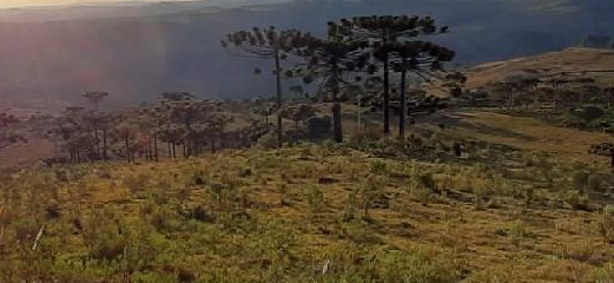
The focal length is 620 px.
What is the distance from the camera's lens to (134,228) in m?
11.7

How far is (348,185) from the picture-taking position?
63.9ft

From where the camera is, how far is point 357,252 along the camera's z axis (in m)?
10.8

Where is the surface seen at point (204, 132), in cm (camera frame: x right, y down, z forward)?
(-978, -87, 6045)

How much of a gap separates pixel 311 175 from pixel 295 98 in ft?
159

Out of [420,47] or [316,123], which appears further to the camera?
[316,123]

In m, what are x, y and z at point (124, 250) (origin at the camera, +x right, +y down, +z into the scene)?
(-2.83, 1.70, 9.83)

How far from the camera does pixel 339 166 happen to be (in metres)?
23.7

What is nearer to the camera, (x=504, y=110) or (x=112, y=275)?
(x=112, y=275)

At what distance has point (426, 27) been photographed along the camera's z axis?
3676 cm

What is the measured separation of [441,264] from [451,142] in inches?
1348

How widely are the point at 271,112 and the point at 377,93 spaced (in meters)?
24.8

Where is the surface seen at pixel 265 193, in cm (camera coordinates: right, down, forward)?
(-111, 144, 1726)

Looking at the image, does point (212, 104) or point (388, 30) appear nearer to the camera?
point (388, 30)

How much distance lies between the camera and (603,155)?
4371 centimetres

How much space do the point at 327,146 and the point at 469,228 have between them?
66.8 ft

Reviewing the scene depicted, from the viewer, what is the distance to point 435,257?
10901 mm

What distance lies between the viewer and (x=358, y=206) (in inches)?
619

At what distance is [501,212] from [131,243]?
9.92 metres

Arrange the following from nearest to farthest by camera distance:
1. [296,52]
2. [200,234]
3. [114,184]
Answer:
1. [200,234]
2. [114,184]
3. [296,52]

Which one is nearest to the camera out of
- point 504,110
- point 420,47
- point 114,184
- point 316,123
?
point 114,184

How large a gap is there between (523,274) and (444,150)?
24401 mm

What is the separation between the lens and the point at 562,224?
15105 mm
